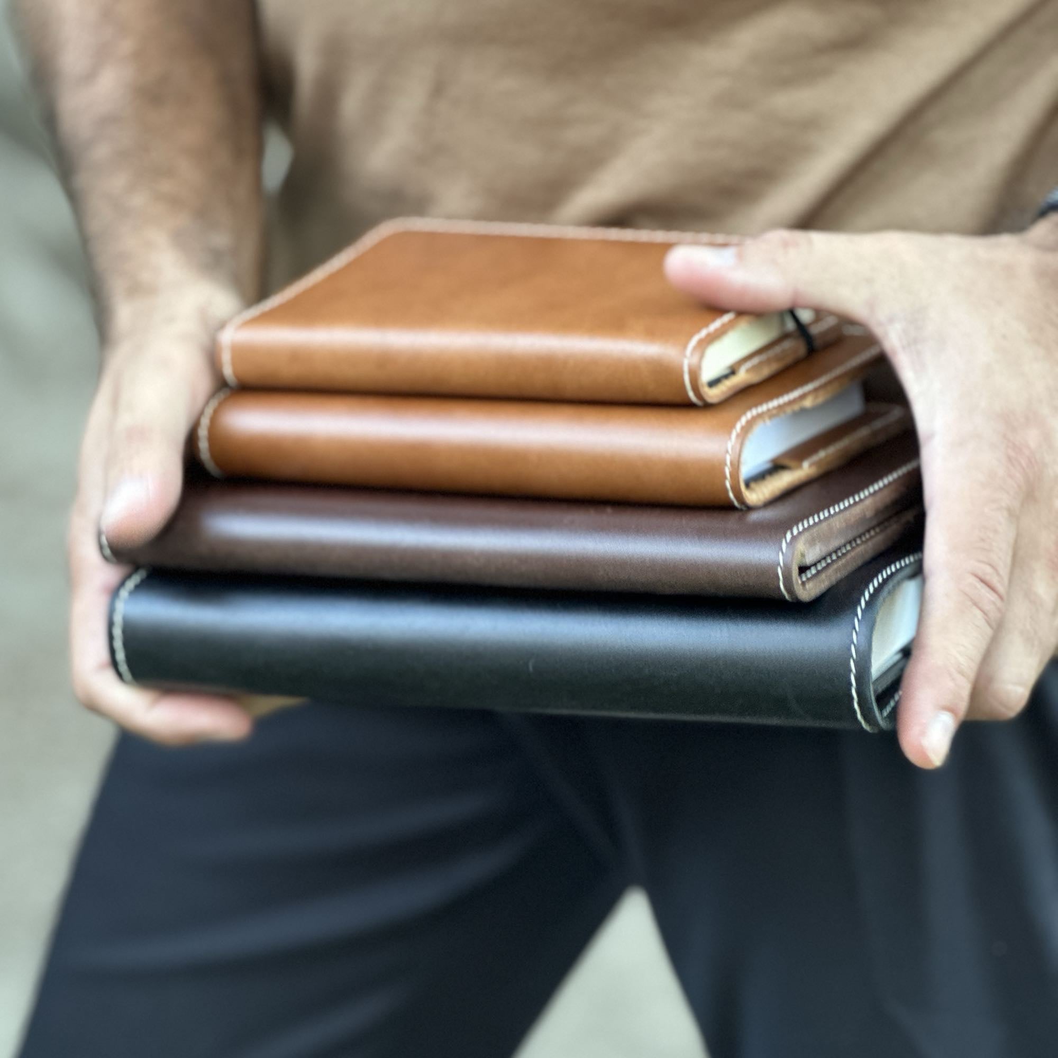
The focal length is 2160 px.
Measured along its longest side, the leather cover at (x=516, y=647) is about 0.222 m.
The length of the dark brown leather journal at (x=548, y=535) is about 0.232 m.
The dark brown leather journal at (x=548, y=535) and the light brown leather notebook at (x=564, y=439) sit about 0.030 m from each other.
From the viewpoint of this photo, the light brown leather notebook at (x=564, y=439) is 0.617 m away.
